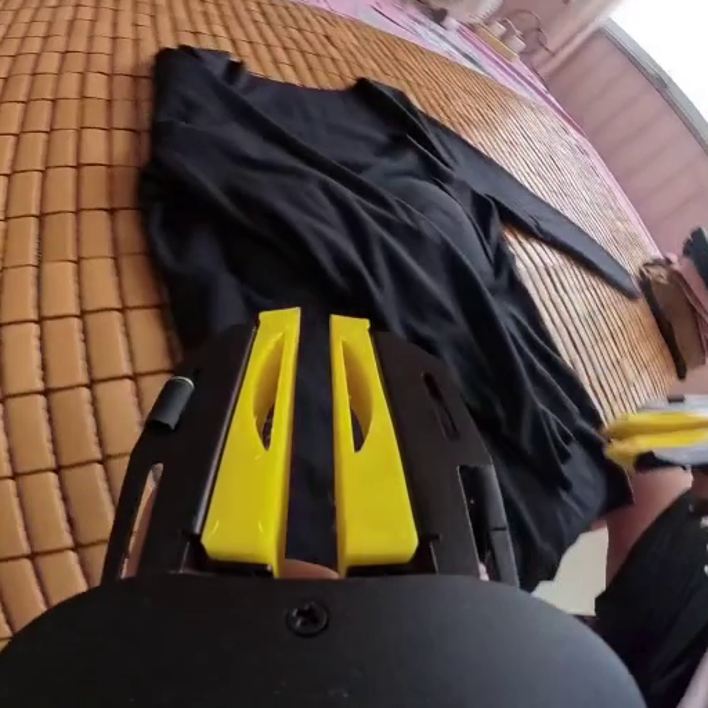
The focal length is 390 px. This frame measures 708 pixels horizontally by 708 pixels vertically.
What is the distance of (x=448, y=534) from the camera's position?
67 mm

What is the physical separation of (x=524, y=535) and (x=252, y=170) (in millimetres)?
333

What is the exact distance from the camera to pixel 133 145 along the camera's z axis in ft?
0.73

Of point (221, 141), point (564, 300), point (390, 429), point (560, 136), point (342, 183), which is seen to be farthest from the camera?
point (560, 136)

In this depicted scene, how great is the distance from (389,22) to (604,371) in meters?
0.75

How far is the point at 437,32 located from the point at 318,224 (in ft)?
2.87

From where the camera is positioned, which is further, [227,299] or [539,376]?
[539,376]

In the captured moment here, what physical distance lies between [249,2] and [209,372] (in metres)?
0.59

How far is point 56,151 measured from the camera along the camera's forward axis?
19.0cm

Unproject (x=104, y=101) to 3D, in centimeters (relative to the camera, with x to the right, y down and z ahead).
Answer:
(-19.4, -19.3, 22.1)

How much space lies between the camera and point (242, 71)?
11.91 inches

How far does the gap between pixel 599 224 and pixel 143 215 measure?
0.80 meters

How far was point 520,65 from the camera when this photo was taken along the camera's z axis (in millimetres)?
1025

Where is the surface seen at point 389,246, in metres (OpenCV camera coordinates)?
(0.026, -0.077, 0.274)

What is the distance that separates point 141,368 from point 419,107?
0.50m

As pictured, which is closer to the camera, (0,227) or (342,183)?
(0,227)

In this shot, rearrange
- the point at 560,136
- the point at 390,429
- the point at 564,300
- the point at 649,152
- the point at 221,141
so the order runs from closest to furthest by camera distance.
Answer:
the point at 390,429, the point at 221,141, the point at 564,300, the point at 560,136, the point at 649,152

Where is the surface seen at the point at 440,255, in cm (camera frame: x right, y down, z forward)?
(7.1, -7.9, 30.6)

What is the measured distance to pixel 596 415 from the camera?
366 millimetres

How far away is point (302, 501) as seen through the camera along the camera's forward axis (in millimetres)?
203

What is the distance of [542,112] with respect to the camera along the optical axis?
85.6cm

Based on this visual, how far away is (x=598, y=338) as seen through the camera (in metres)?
0.46

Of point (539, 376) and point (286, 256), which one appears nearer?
point (286, 256)
